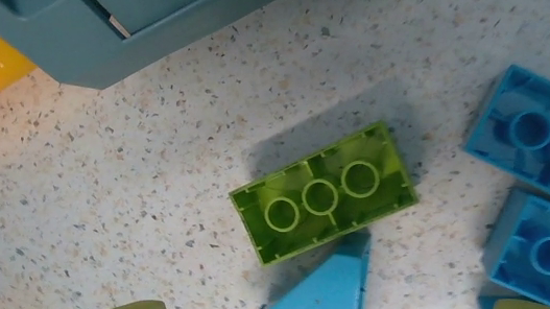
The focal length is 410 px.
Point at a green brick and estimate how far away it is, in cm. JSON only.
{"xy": [353, 183], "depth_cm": 15.0}
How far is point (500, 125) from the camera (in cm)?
13.8
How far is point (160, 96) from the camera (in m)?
0.182
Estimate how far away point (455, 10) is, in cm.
15.3
